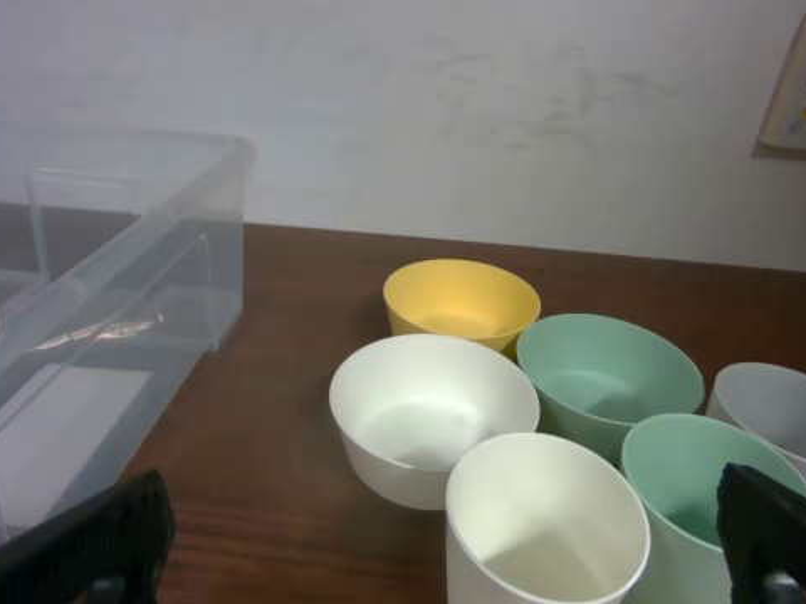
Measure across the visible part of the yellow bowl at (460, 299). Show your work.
Physical size ≈ 12.0 cm
Edge pixels: (385, 289), (537, 317)
Size in the image = √((537 − 385)² + (317 − 289)²) = 155 px
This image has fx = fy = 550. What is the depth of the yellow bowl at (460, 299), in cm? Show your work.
Depth = focal length × physical size ÷ size in the image = 550 × 12.0 ÷ 155 = 42.6 cm
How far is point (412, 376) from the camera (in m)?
0.361
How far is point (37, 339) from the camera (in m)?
0.199
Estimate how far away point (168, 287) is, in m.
0.323
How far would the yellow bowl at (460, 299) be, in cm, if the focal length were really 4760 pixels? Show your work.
Depth = focal length × physical size ÷ size in the image = 4760 × 12.0 ÷ 155 = 368.5 cm
